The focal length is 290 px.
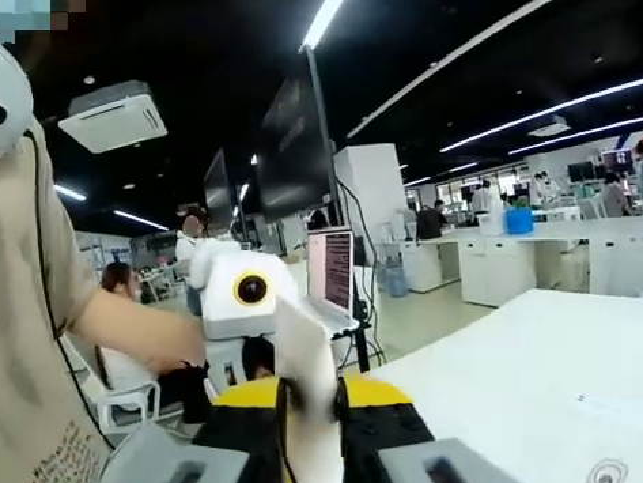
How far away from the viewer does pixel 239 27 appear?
1.705 m

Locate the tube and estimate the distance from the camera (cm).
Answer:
(310, 427), 10.4 cm

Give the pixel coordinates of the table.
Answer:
(562, 387)

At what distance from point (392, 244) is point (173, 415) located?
138.81 inches

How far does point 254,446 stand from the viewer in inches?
2.44

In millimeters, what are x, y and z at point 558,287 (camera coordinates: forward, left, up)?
(2321, -2611, -483)

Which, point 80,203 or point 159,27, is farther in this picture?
point 80,203

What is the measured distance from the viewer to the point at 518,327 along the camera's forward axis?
67.3 centimetres

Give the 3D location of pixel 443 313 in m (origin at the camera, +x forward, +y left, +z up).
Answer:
(2.771, -1.299, -0.754)

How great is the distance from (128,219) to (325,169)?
6.192 metres

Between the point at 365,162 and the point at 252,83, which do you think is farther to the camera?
the point at 365,162

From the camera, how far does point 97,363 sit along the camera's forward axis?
3.347ft

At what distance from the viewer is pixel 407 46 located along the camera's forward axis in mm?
2271

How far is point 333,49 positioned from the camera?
2291 millimetres

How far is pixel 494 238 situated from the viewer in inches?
94.13

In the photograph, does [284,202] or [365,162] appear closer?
[284,202]

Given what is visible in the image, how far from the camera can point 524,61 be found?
2.225m

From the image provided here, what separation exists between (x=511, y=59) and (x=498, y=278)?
2494 millimetres

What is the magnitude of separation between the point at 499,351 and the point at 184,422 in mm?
1558
